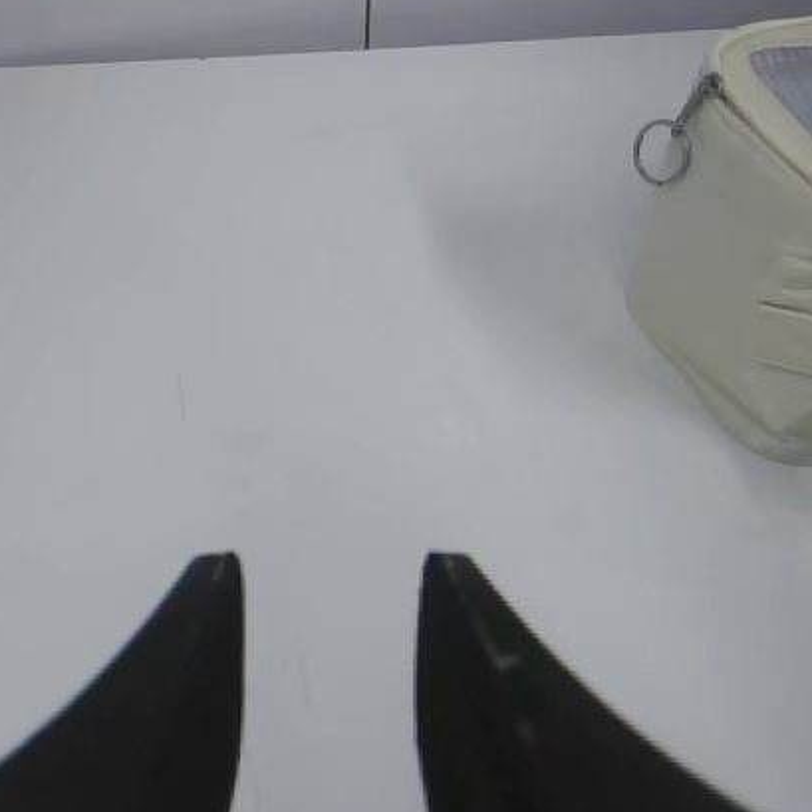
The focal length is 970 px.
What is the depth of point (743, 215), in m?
0.411
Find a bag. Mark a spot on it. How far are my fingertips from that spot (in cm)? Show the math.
Where the fingertips would meet: at (323, 613), depth ~ 12.0 cm
Bag: at (801, 249), depth ~ 38.6 cm
Ahead = object depth - fingertip depth = 38.6 - 12.0 = 26.6 cm
Right of the fingertips ~ 19.2 cm
Down from the fingertips ~ -7.4 cm
Straight-line distance = sqrt(ahead**2 + right**2 + down**2) = sqrt(26.6**2 + 19.2**2 + (-7.4)**2) = 33.6 cm
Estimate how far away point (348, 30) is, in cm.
72.5
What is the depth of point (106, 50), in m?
0.708
